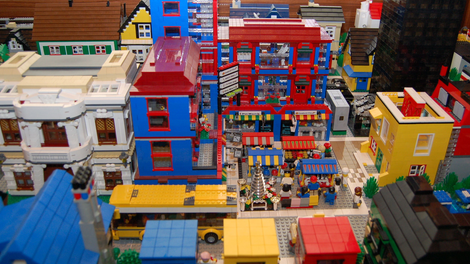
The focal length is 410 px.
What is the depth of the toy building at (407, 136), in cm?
81.2
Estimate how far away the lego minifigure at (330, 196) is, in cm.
74.0
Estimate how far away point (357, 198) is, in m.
0.72
